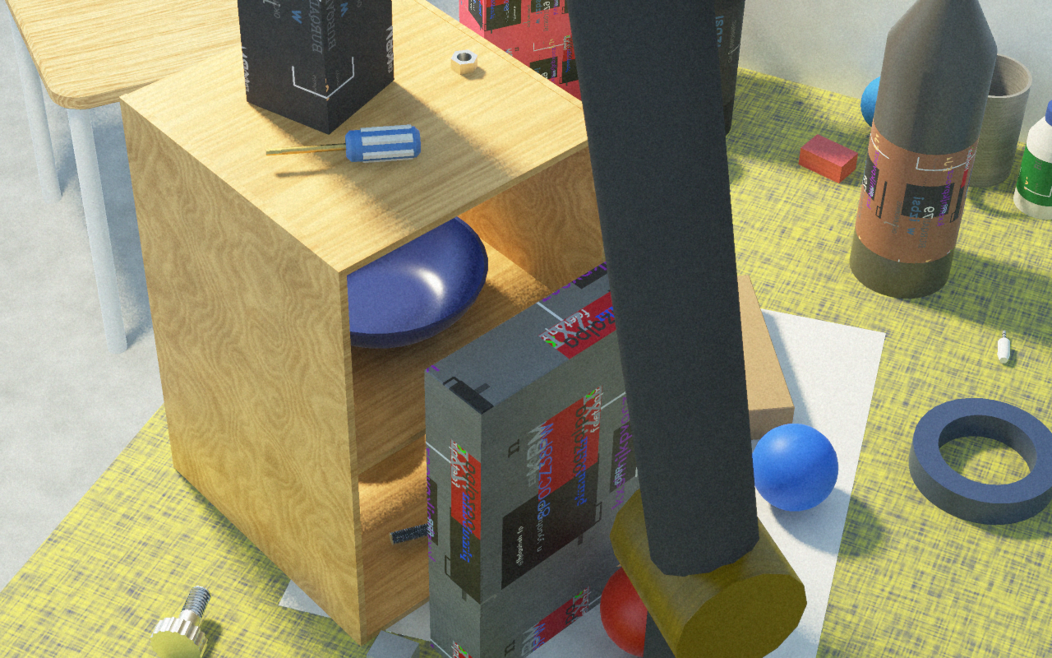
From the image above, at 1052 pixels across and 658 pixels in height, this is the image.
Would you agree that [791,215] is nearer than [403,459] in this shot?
No

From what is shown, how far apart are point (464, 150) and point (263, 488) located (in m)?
0.31

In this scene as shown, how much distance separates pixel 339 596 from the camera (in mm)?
1377

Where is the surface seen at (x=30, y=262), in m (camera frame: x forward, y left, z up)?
(2.963, 0.755, 0.101)

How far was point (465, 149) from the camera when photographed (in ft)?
4.09

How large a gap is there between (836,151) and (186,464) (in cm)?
68.7

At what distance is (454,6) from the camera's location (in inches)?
138.44

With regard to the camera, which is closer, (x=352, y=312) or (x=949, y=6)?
(x=352, y=312)

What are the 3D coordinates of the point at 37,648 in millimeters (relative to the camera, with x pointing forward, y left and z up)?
(1381, 348, -227)

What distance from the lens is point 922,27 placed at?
1.53 m

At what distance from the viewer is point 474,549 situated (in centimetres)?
126.7

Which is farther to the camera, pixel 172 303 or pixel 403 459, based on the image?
pixel 403 459

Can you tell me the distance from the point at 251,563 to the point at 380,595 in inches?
4.09

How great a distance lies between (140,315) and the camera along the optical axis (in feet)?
9.44

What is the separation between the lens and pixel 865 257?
1676 mm

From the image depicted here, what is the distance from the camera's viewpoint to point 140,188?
132.2cm

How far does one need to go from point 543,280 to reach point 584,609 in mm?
240
